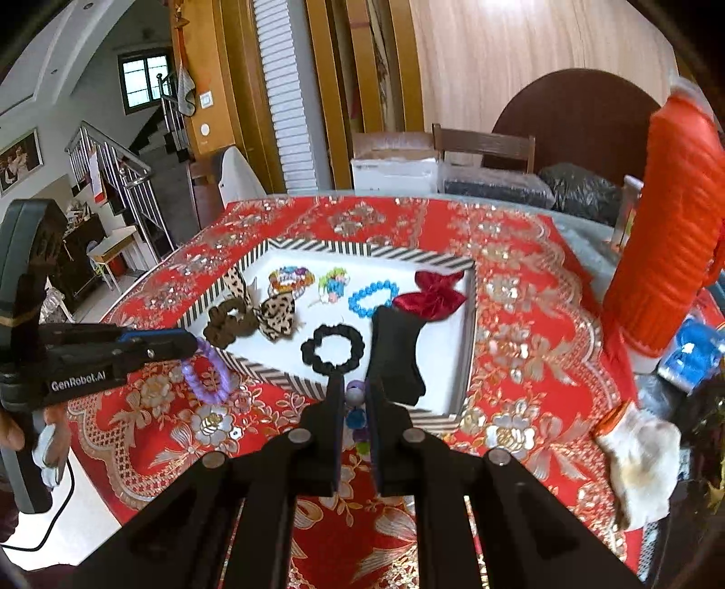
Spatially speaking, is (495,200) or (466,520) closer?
(466,520)

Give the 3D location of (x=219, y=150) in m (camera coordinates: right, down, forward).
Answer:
(-0.647, -0.795, 1.106)

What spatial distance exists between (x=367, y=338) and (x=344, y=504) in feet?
0.566

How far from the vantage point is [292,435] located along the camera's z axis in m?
0.078

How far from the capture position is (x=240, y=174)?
3.649ft

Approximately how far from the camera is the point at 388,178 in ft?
2.398

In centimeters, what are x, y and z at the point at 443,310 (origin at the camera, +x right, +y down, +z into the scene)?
(9.9, 0.0, 28.3)

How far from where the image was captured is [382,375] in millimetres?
220

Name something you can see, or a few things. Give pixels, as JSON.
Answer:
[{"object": "multicoloured bead bracelet", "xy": [355, 419]}, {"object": "purple bracelet", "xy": [206, 374]}, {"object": "striped-rim white tray", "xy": [469, 312]}]

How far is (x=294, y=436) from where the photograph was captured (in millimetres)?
78

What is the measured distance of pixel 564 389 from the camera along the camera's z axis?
0.209 m

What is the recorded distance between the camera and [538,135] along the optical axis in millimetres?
757

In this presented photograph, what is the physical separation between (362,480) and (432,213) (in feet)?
1.687

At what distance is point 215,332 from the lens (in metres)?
0.303

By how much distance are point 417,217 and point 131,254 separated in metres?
3.095

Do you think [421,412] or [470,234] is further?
[470,234]

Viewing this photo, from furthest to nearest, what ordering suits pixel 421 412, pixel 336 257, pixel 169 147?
pixel 169 147, pixel 336 257, pixel 421 412

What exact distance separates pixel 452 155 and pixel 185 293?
3.756ft
